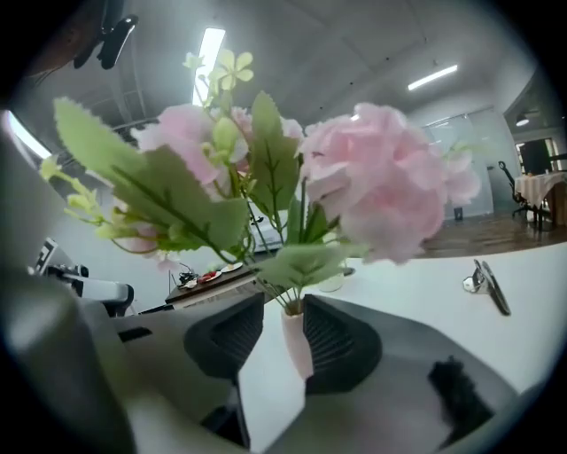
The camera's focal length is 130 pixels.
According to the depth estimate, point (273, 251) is 1067mm from the camera.
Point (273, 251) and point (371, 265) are 765mm apart.
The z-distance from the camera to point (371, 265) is 420mm.
